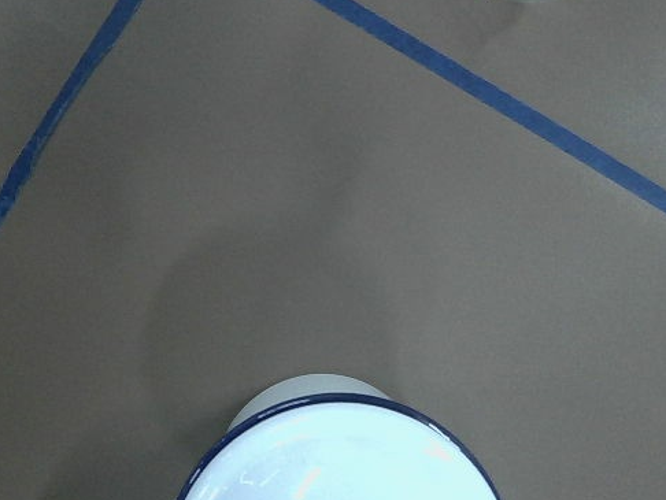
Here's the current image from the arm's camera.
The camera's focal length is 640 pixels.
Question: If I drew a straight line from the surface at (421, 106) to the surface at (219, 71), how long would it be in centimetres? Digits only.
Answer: 9.7

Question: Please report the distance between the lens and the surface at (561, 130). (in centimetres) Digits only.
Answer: 31.2

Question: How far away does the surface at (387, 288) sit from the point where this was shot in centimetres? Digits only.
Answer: 30.2

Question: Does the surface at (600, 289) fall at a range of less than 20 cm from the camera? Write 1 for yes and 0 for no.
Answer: 0

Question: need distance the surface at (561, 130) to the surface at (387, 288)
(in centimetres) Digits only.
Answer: 11.2

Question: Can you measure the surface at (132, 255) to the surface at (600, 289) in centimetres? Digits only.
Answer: 22.2

